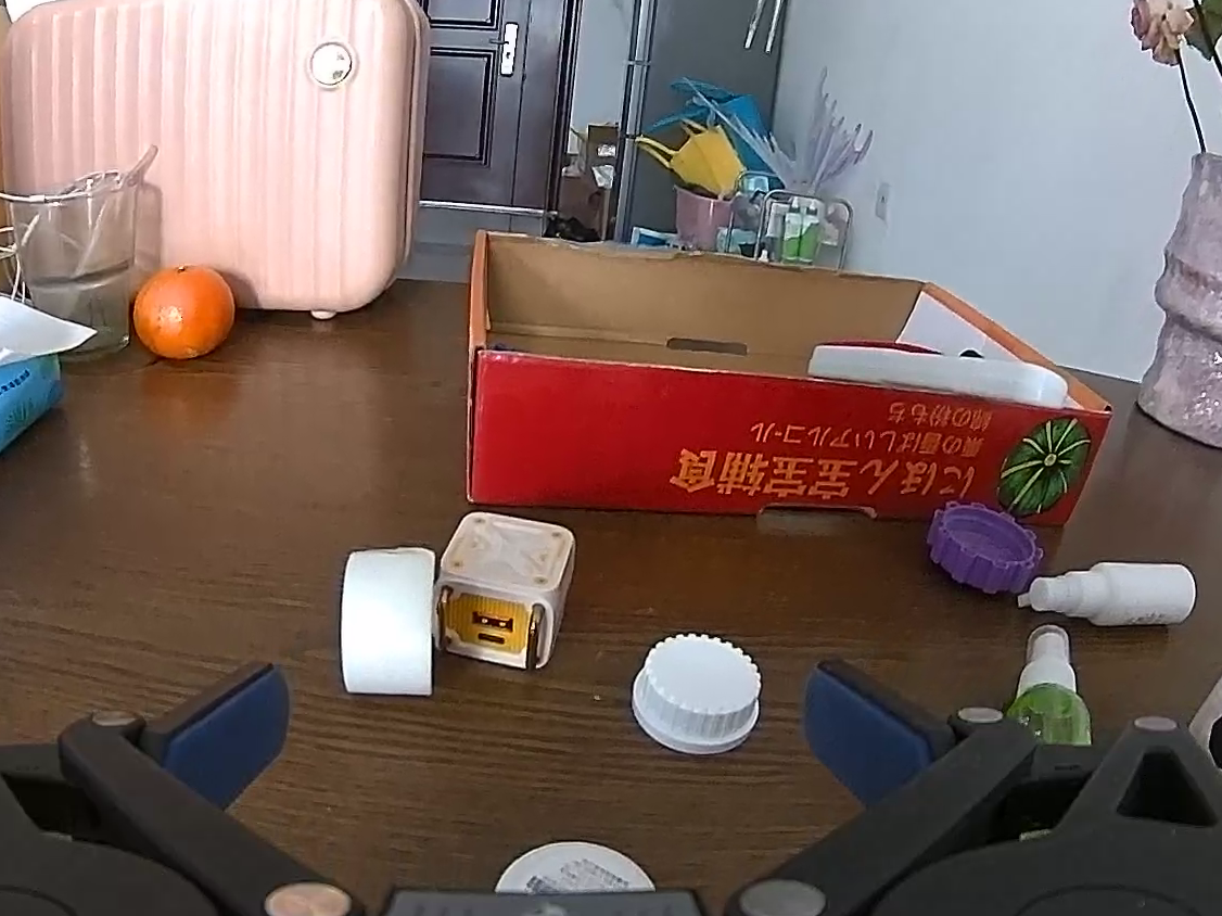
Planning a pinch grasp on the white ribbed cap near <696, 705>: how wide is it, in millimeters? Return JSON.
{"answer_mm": 40}
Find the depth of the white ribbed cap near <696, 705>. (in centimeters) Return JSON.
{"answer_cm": 23.1}
